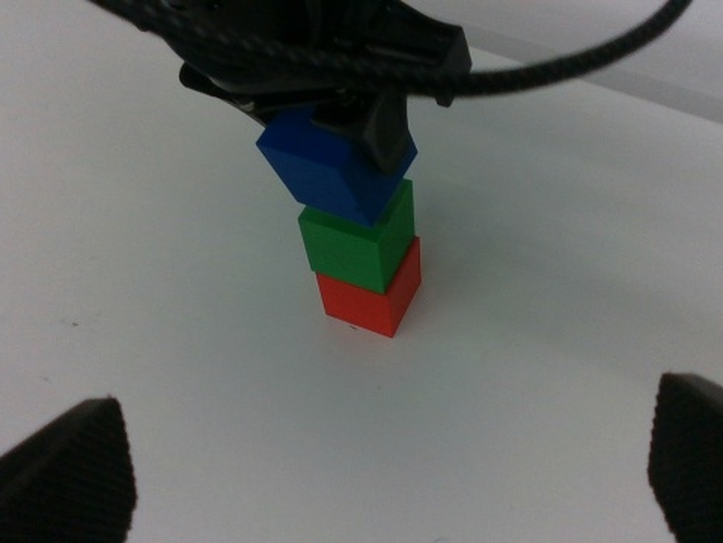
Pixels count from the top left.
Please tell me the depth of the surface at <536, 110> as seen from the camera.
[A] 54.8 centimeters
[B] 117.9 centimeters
[A]
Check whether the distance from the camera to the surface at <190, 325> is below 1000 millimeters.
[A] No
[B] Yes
[B]
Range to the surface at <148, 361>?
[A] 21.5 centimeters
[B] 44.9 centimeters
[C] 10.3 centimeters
[B]
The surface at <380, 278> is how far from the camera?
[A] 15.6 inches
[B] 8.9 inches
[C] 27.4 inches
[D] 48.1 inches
[A]
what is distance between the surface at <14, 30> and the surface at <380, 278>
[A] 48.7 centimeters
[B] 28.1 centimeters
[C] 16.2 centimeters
[A]
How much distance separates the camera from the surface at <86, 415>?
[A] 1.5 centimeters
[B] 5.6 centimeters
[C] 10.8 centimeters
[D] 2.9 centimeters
[C]
